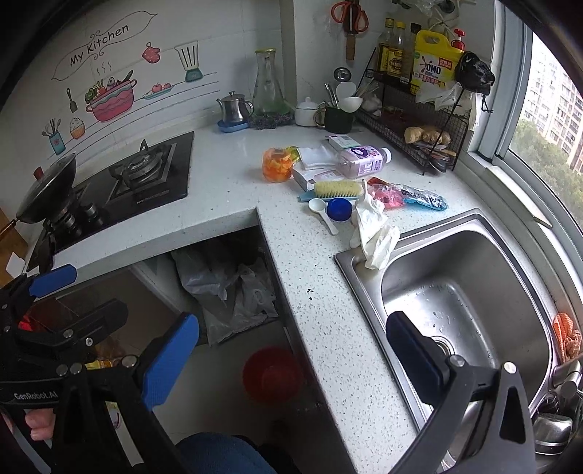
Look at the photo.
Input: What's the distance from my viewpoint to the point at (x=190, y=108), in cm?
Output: Roughly 65 cm
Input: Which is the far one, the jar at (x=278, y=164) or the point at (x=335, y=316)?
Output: The jar at (x=278, y=164)
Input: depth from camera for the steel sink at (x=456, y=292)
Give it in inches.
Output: Roughly 19 in
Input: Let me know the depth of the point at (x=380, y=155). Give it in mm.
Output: Roughly 432 mm
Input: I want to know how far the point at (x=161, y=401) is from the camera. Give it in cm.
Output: Roughly 6 cm
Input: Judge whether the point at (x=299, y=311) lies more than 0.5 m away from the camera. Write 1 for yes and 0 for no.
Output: 0
